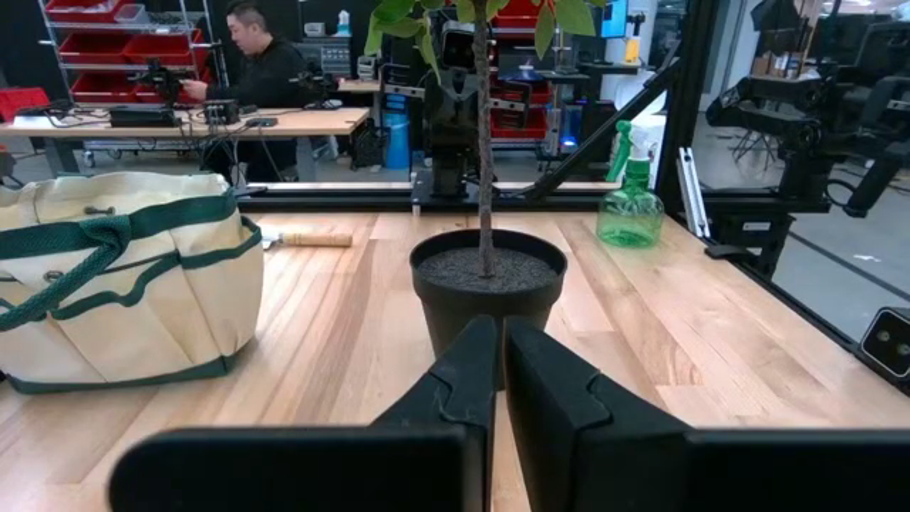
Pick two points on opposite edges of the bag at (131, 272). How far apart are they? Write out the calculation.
Physical span: about 16.8 cm
Opposite edges: (131, 174), (131, 384)
Span in pixels = 384 - 174 = 210 px
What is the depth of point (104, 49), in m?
4.10
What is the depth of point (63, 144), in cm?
216.2
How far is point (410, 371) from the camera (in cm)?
38.4
